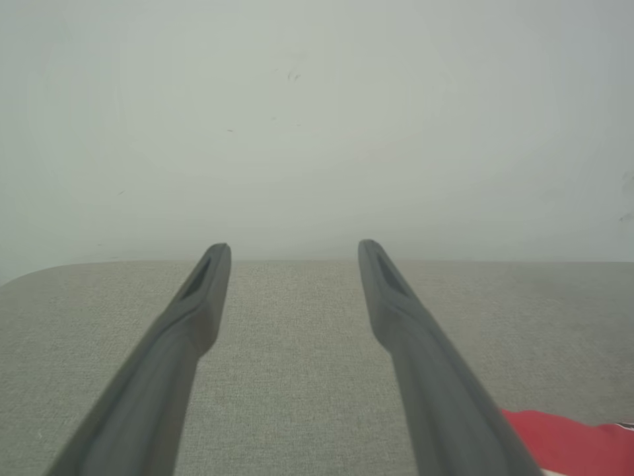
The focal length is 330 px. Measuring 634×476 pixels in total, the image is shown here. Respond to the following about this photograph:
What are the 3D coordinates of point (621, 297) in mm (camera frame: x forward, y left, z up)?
(437, -416, -81)

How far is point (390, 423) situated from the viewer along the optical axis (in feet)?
0.85

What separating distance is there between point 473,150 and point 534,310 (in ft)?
1.08

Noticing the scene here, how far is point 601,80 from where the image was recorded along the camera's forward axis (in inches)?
22.48

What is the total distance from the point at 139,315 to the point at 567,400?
1.403ft

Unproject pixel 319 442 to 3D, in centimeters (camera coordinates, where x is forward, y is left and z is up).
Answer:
(24.3, -0.1, -15.2)

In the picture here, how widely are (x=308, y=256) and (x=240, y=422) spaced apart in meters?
0.43

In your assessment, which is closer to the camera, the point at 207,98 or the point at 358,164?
the point at 207,98

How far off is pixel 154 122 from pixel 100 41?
14.0 cm

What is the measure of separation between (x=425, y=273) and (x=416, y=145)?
25.2 centimetres

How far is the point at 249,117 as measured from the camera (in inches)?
21.48

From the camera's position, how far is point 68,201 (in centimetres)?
59.0

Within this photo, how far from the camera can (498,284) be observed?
1.476 ft

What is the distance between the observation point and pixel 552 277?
479 mm

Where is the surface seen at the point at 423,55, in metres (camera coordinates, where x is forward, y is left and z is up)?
(0.525, -0.176, 0.302)

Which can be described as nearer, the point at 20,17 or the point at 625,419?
the point at 625,419

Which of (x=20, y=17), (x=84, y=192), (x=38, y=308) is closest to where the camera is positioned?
(x=38, y=308)

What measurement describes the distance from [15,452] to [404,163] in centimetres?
61.6

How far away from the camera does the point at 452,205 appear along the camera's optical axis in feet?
2.14

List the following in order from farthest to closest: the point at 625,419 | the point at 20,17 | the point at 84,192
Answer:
the point at 84,192
the point at 20,17
the point at 625,419

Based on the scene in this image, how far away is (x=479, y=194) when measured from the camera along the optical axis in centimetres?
64.7

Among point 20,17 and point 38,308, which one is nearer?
point 38,308

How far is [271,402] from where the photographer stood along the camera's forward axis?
0.884 ft
